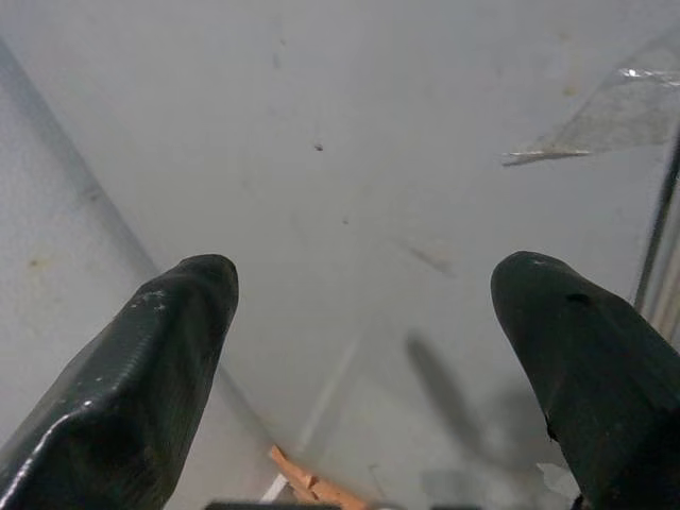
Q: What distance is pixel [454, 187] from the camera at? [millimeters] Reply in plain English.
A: Relative to the camera, pixel [454, 187] sits at a depth of 174 mm.
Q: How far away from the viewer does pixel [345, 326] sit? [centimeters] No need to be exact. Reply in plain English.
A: The estimated depth of pixel [345, 326] from the camera is 31 cm.
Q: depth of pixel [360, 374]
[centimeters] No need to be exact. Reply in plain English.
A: The estimated depth of pixel [360, 374] from the camera is 35 cm.
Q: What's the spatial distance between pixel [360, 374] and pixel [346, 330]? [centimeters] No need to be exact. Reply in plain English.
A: The vector from pixel [360, 374] to pixel [346, 330] has a length of 6 cm.
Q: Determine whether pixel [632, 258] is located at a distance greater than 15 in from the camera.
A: no
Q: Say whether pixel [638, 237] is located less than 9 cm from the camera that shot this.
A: no
